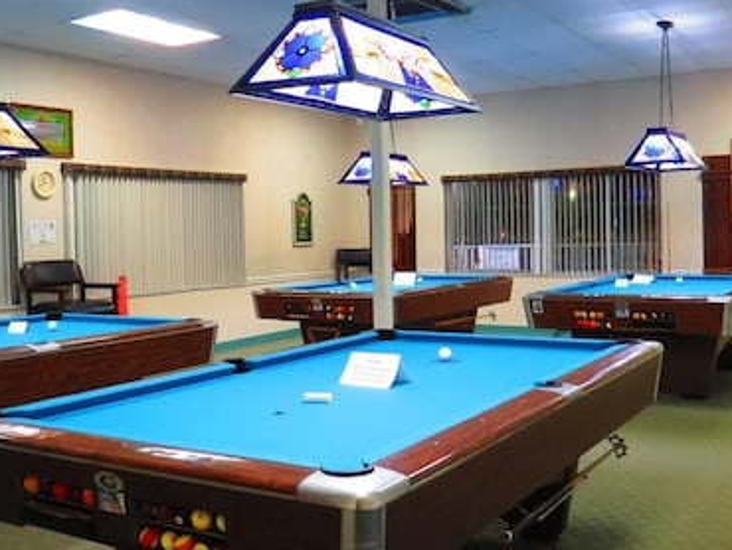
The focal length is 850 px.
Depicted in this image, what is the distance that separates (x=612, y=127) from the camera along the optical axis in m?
8.96

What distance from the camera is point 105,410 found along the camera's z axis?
236cm

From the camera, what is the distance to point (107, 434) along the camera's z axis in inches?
79.7

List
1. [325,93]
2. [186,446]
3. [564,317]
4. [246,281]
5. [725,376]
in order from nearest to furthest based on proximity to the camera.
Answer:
[186,446] → [325,93] → [564,317] → [725,376] → [246,281]

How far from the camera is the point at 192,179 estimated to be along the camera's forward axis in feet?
26.6

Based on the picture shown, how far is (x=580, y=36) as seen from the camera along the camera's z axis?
683 cm

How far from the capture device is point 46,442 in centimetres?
190

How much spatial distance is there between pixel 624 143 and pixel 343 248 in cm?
338

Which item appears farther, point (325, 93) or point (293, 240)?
point (293, 240)

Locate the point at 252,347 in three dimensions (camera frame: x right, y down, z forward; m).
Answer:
(-1.14, 0.72, 8.46)

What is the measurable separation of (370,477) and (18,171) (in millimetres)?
5731

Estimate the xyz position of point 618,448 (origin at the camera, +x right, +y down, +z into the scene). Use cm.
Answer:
(94, 64, 327)

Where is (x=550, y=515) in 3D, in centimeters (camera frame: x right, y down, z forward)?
(68, 89, 323)

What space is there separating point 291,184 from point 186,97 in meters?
1.79

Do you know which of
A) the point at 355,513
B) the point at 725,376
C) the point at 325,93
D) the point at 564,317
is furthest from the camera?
the point at 725,376

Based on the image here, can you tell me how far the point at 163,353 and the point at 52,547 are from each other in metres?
1.21

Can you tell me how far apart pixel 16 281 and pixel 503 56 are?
14.9 feet

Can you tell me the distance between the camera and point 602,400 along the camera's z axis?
2.71 m

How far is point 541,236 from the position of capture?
9.42 metres

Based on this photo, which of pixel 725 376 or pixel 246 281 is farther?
pixel 246 281

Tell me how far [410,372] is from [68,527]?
1.40 meters

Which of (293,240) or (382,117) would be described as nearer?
(382,117)

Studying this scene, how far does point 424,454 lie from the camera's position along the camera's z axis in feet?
5.79
